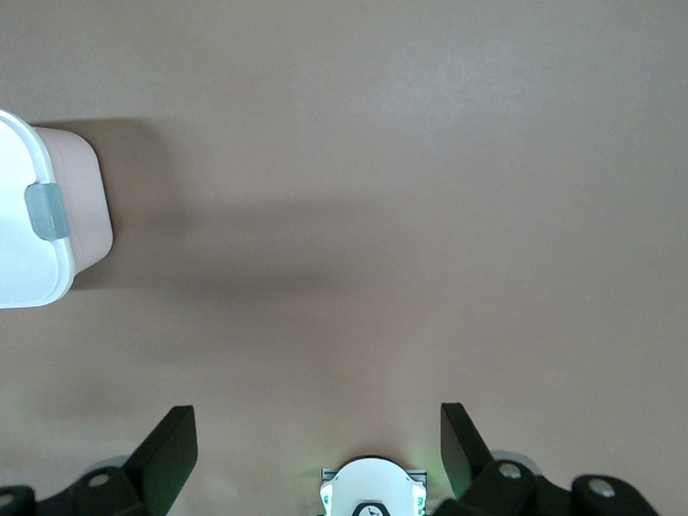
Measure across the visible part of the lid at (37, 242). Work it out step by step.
Actual size ≈ 20.7 cm
Opposite edges: (37, 134), (37, 305)
Size in pixels = 305 − 134 = 171 px
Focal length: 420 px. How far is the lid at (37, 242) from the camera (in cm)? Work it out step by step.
Distance = focal length × actual size ÷ size in pixels = 420 × 20.7 ÷ 171 = 50.8 cm
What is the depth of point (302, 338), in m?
0.672
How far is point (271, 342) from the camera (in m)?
0.679
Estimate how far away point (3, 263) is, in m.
0.495
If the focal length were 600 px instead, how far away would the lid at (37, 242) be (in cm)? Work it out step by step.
Distance = focal length × actual size ÷ size in pixels = 600 × 20.7 ÷ 171 = 72.6 cm
